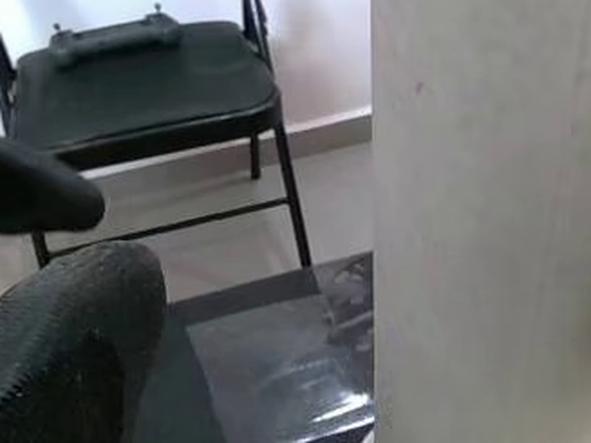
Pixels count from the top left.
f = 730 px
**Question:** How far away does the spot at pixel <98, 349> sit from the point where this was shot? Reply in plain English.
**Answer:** Looks like 3.1 inches.

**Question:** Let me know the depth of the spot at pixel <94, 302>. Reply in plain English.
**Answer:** Maybe 3.1 inches.

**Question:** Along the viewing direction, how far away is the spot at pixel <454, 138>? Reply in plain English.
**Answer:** Roughly 2.8 inches from the viewpoint.

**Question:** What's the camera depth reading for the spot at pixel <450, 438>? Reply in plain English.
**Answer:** Around 3.5 inches.

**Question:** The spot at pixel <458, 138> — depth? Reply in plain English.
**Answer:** 2.8 inches.

